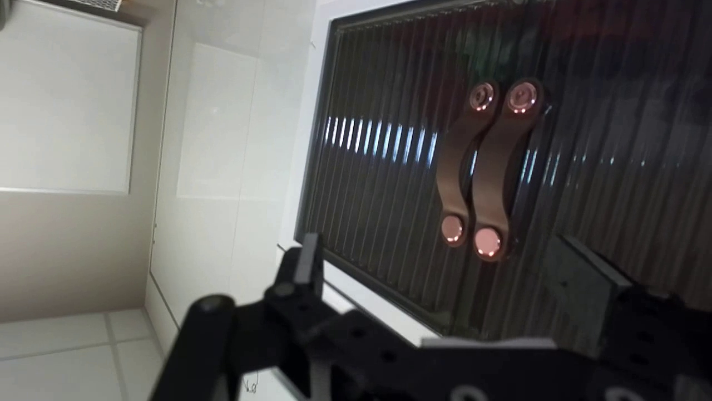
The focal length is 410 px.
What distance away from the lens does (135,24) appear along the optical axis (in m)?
2.052

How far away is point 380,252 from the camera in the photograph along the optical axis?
29.3 cm

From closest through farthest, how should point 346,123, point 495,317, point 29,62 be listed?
point 495,317 < point 346,123 < point 29,62

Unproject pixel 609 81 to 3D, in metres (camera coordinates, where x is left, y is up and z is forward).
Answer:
(-0.112, 0.052, 0.181)

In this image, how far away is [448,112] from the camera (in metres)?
0.253

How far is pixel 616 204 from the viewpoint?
174 millimetres

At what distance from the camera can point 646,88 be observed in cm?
16.9

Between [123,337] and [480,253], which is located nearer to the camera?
[480,253]

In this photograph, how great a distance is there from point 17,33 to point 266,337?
2399 millimetres

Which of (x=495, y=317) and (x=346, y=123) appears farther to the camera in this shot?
(x=346, y=123)

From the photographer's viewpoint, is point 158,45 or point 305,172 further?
point 158,45

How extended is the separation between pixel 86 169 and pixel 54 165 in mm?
129

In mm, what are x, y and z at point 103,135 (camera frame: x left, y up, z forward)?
(1273, 324, 2060)

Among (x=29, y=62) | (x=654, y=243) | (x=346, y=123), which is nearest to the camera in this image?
(x=654, y=243)

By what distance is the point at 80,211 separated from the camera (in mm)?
2057

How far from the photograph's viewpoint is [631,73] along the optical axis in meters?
0.174

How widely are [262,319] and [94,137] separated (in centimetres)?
234.0

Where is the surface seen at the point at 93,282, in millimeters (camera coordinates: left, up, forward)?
(1378, -436, 2150)

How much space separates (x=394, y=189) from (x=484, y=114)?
8.9cm

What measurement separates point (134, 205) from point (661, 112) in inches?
94.92

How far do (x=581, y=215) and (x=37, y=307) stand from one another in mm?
2563

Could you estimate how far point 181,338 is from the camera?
3.74 inches

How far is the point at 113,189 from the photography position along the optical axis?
6.957 feet
